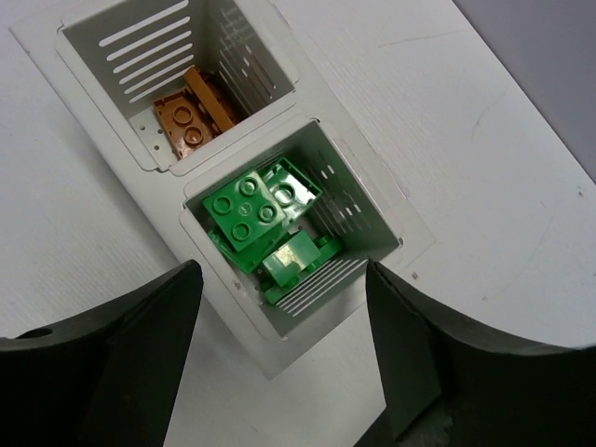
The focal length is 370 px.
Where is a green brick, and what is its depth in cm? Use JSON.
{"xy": [245, 209], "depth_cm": 18.9}
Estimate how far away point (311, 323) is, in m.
0.166
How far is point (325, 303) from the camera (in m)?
0.170
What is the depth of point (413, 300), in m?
0.102
